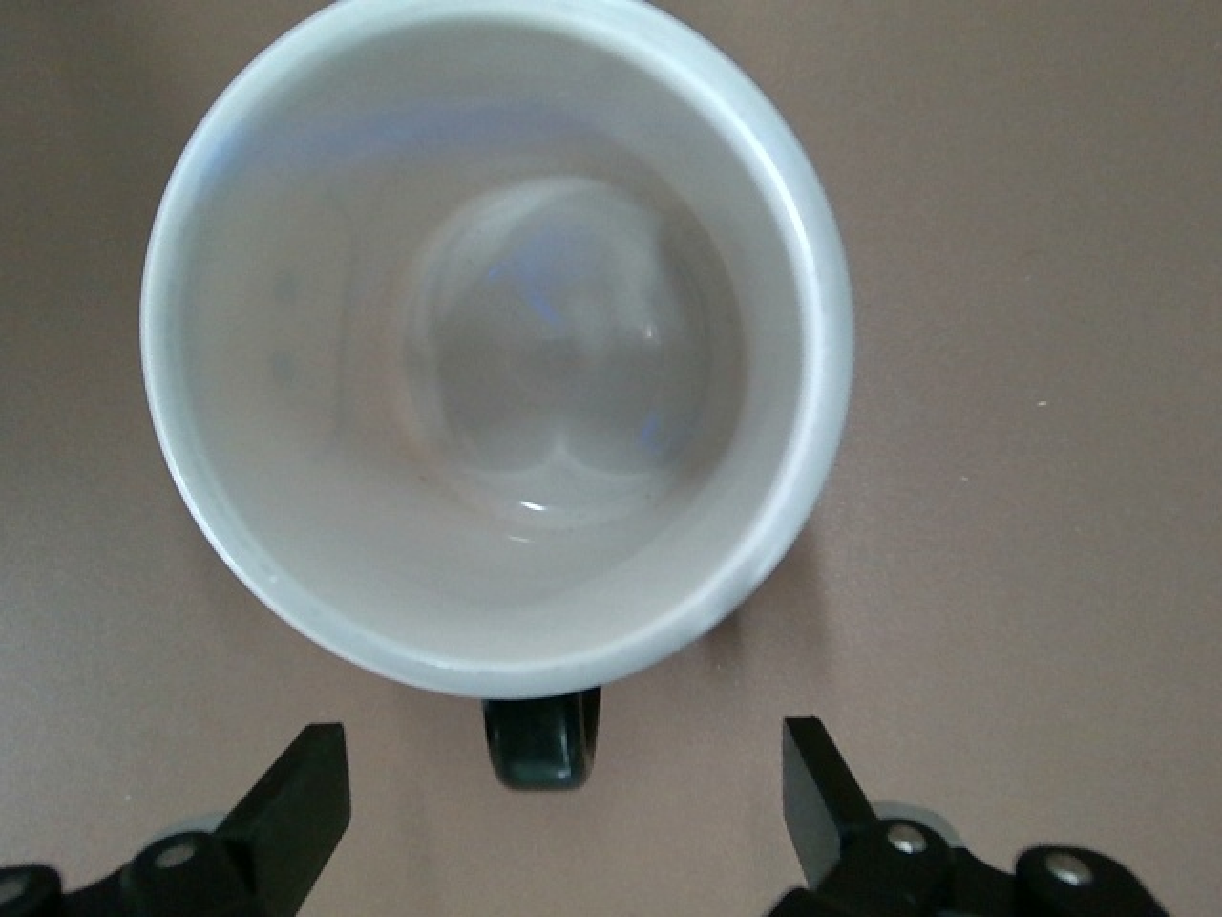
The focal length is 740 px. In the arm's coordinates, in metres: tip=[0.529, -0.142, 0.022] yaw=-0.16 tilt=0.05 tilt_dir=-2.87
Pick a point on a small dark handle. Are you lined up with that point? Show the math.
Small dark handle: pixel (541, 736)
Spot straight below the gripper: (578, 676)
Error right in the image ≈ 0.000 m
Error up in the image ≈ 0.018 m (measured in the arm's xy plane; from this camera angle, the point appears below the landing spot)
Image right, in the arm's axes = (cos(yaw), sin(yaw)) = (cos(-0.16), sin(-0.16)) = (0.987, -0.159)
Image up, in the arm's axes = (-sin(yaw), cos(yaw)) = (0.159, 0.987)
Move = error right · image right + error up · image up = 0.000 · (0.987, -0.159) + 0.018 · (0.159, 0.987) = (0.003, 0.018) m
Goal = tip + move = (0.529, -0.142) + (0.003, 0.018) = (0.532, -0.124) m
Distance to move = √(0.003² + 0.018²) = 0.018 m
Lined up (within 0.02 m)? 0.018 < 0.02, so yes
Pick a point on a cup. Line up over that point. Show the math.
Cup: pixel (499, 323)
Spot straight below the gripper: (578, 676)
Error right in the image ≈ -0.018 m
Error up in the image ≈ 0.090 m
Image right, in the arm's axes = (cos(yaw), sin(yaw)) = (cos(-0.16), sin(-0.16)) = (0.987, -0.159)
Image up, in the arm's axes = (-sin(yaw), cos(yaw)) = (0.159, 0.987)
Move = error right · image right + error up · image up = -0.018 · (0.987, -0.159) + 0.090 · (0.159, 0.987) = (-0.003, 0.092) m
Goal = tip + move = (0.529, -0.142) + (-0.003, 0.092) = (0.526, -0.050) m
Distance to move = √((-0.003)² + 0.092²) = 0.092 m
Lined up before moving (within 0.02 m)? 0.092 ≥ 0.02, so no
